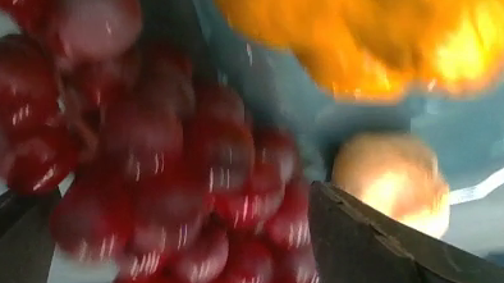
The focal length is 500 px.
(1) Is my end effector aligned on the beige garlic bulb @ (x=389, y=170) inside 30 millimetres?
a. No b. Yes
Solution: a. No
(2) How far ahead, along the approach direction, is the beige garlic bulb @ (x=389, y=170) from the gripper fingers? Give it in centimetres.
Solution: 2.1 centimetres
